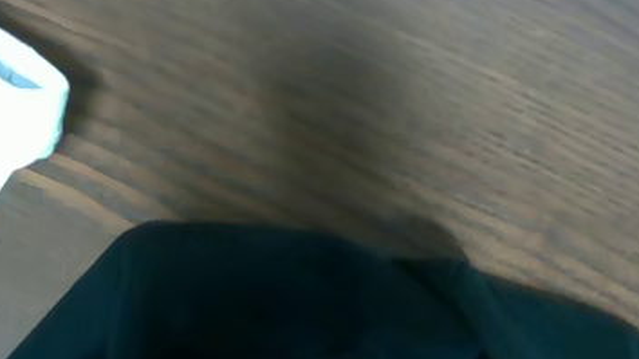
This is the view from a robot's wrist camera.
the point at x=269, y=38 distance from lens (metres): 0.27
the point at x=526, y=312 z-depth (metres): 0.25
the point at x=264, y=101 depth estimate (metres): 0.26
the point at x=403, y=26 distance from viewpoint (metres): 0.29
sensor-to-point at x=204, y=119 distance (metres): 0.25
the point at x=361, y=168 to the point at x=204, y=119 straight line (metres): 0.07
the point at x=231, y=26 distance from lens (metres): 0.27
